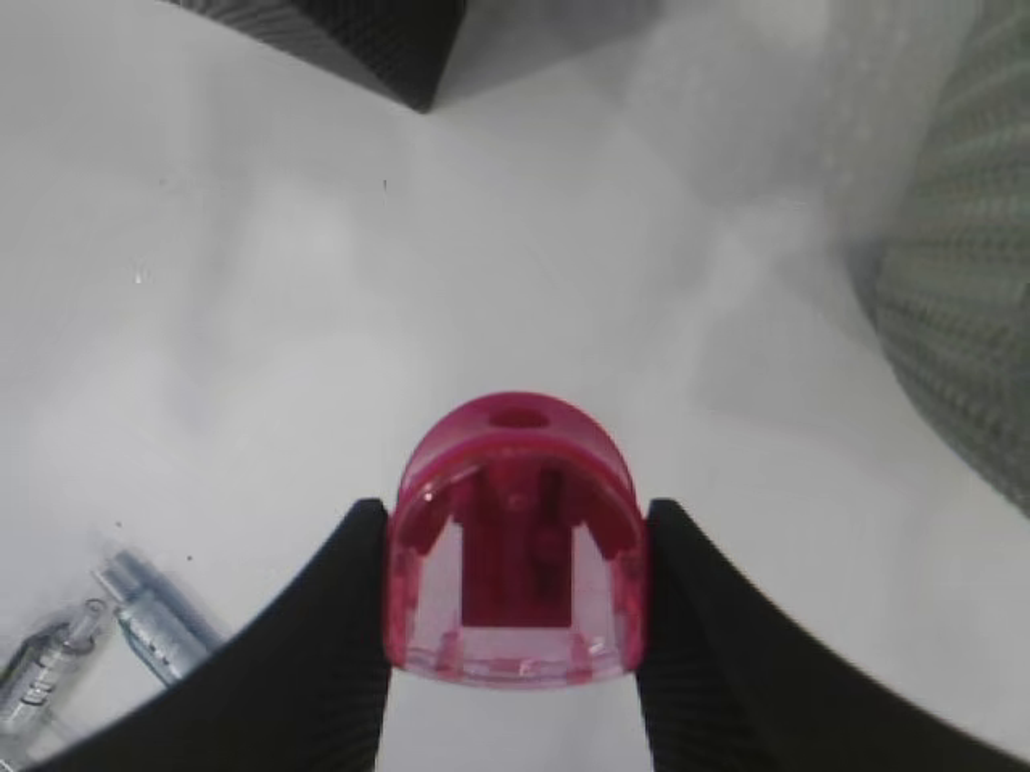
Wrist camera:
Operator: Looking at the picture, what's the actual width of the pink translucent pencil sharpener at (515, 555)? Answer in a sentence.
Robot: Edge to edge, the pink translucent pencil sharpener at (515, 555) spans 3.4 cm.
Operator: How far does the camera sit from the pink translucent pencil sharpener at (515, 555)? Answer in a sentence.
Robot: Along the camera's viewing axis, the pink translucent pencil sharpener at (515, 555) is 10.7 cm out.
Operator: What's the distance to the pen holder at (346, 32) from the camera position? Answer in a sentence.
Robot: The distance from the camera to the pen holder at (346, 32) is 12.2 cm.
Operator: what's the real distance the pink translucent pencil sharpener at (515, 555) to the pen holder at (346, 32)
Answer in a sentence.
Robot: The segment joining the pink translucent pencil sharpener at (515, 555) and the pen holder at (346, 32) has a length of 8.2 cm.
